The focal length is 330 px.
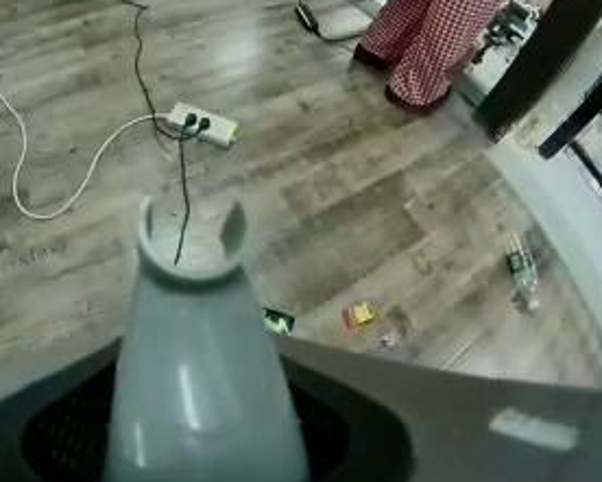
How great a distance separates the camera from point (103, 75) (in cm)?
86.8

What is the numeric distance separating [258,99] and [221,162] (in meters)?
0.29

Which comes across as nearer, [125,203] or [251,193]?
[125,203]

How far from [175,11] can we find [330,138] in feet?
2.80

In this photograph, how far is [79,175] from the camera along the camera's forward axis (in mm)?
727

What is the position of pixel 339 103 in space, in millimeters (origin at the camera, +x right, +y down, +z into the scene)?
(147, -450, 1092)

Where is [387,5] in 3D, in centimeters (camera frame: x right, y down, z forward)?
(36.8, -80.1, 105.0)

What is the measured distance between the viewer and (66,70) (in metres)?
0.83

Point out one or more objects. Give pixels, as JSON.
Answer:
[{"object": "grey dustpan handle", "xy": [190, 339]}]

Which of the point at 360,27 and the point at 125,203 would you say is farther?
the point at 360,27

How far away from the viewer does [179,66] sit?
970mm

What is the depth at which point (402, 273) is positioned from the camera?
2.994 feet

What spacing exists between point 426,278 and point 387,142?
43.3 centimetres

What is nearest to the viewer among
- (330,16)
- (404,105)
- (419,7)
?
(419,7)

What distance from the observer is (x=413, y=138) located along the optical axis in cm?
112.4

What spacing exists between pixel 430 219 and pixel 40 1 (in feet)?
6.04

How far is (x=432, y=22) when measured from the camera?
0.92 metres

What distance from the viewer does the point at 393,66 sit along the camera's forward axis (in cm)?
124.3
